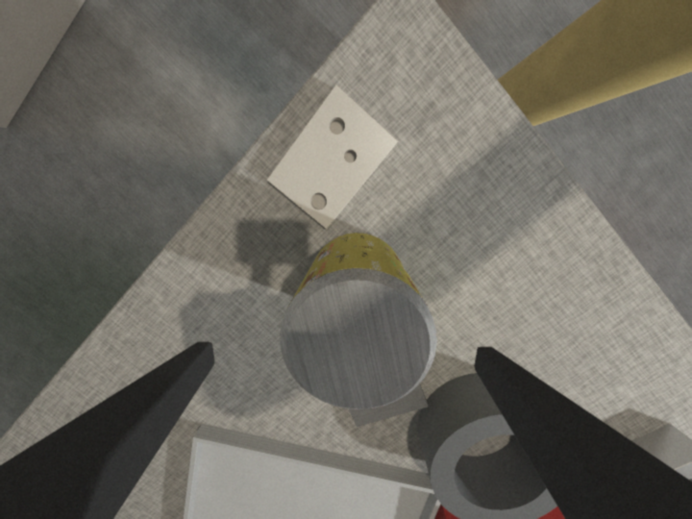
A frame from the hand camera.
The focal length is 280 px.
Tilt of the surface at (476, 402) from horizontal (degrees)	90
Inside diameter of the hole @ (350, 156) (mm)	9
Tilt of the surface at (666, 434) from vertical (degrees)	0
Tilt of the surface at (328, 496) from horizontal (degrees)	0
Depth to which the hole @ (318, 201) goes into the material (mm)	9
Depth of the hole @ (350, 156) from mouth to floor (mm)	9
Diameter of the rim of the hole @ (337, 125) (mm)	11
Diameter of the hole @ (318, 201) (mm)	13
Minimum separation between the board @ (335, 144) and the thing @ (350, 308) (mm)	10
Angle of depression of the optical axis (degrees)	76
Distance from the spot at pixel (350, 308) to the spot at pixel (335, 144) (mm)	128
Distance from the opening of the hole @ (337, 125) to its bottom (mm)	9
